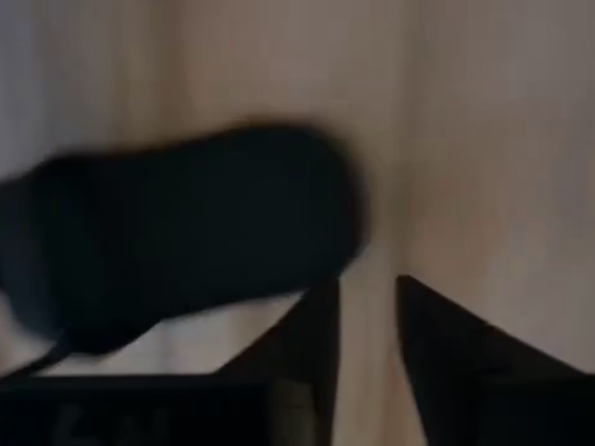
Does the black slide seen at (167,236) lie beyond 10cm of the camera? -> yes
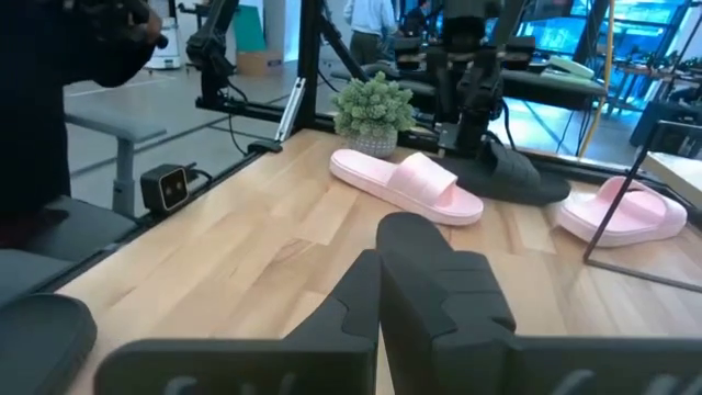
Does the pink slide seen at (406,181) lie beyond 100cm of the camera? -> no
